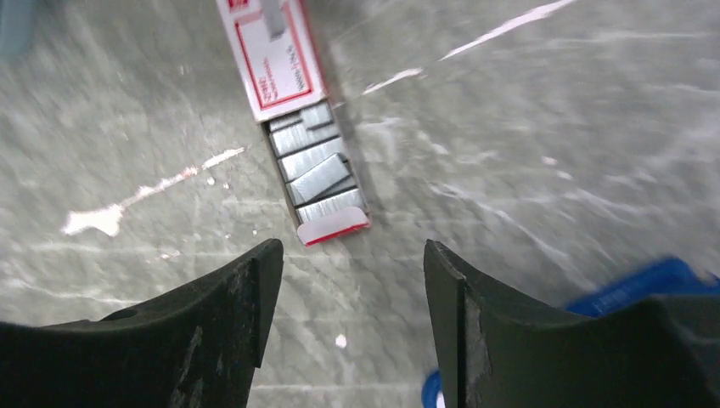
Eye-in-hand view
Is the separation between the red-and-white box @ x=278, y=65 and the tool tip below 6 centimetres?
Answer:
no
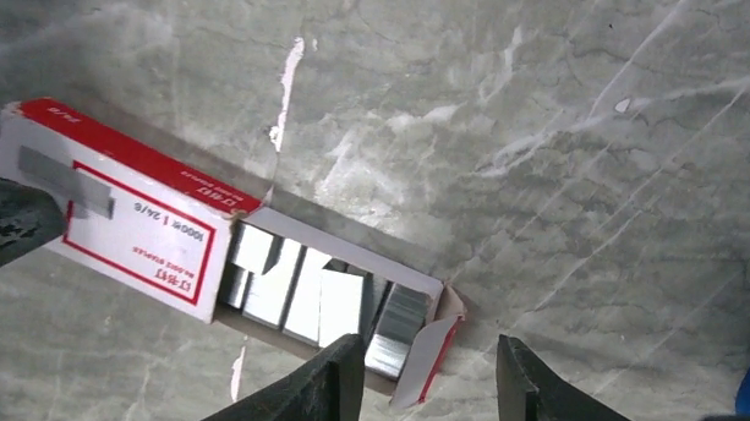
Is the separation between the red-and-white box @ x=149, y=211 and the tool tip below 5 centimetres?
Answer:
no
